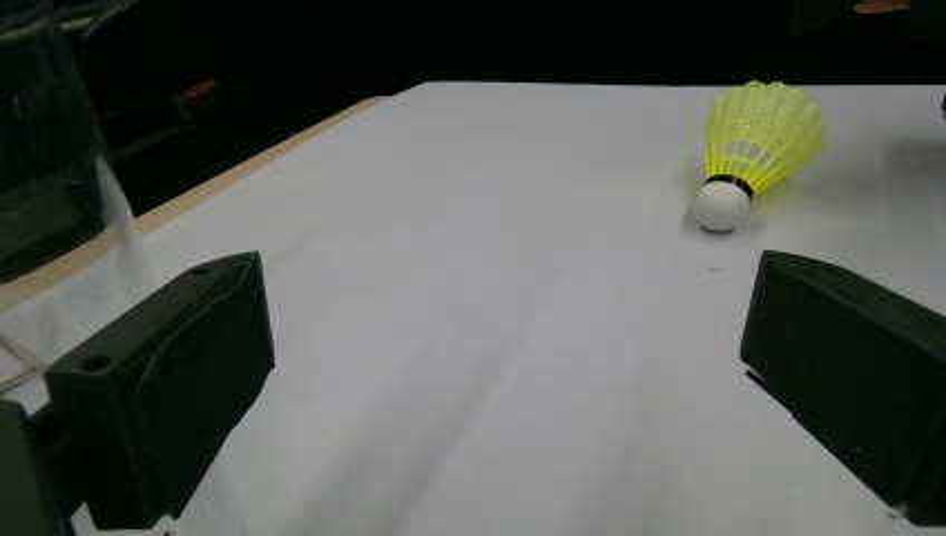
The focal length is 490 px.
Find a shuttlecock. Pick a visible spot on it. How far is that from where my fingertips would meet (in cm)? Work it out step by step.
Where the fingertips would meet: pixel (516, 276), depth ~ 11.2 cm
Shuttlecock: pixel (766, 128), depth ~ 26.2 cm
Ahead = object depth - fingertip depth = 26.2 - 11.2 = 15.0 cm
Right of the fingertips ~ 15.0 cm
Down from the fingertips ~ -7.8 cm
Total distance = sqrt(ahead**2 + right**2 + down**2) = sqrt(15.0**2 + 15.0**2 + (-7.8)**2) = 22.6 cm
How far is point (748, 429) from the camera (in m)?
0.170
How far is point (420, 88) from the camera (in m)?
0.583
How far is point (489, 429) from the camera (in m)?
0.184
